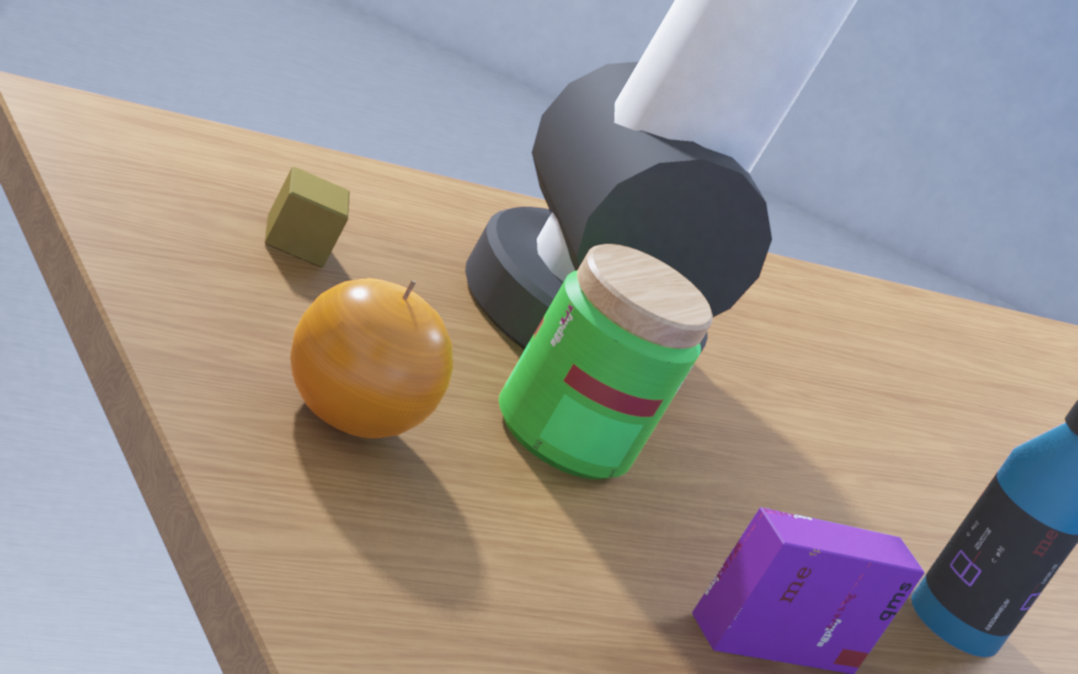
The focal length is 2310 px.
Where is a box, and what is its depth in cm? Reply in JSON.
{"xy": [807, 591], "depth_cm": 108.6}
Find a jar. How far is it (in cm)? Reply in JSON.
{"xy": [605, 362], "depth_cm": 113.3}
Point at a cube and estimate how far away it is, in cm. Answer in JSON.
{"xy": [307, 216], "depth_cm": 121.0}
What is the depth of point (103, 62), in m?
3.510
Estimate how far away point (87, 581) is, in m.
2.413
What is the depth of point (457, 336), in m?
1.237
